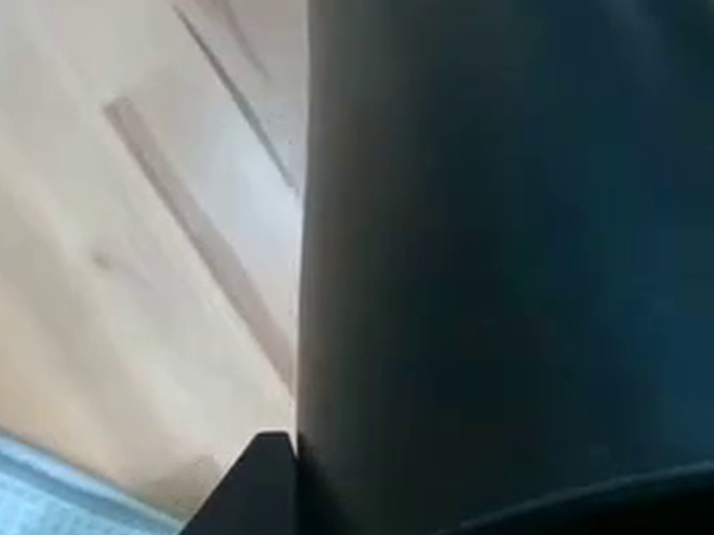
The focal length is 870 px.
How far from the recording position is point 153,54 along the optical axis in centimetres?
31.9

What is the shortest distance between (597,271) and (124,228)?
0.897 feet

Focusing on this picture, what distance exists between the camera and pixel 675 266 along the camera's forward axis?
8.4 cm

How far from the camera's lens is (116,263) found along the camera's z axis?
0.336 metres

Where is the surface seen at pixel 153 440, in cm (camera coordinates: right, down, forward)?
(-8.4, 7.1, 35.0)

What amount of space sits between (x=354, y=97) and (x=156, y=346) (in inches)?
9.49

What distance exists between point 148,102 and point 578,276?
26.6cm

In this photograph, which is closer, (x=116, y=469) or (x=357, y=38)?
(x=357, y=38)

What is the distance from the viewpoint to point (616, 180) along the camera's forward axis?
0.092 meters

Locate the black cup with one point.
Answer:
[648, 247]

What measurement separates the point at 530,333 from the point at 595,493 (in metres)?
0.017

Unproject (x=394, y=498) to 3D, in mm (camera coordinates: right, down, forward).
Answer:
(3, 21, 80)

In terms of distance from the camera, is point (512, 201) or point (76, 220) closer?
point (512, 201)

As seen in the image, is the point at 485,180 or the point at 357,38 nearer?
the point at 485,180

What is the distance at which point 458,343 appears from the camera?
8.5 centimetres

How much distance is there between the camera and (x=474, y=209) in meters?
0.095

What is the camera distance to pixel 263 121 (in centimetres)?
32.3

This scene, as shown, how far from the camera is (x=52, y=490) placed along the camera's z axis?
1.145 feet
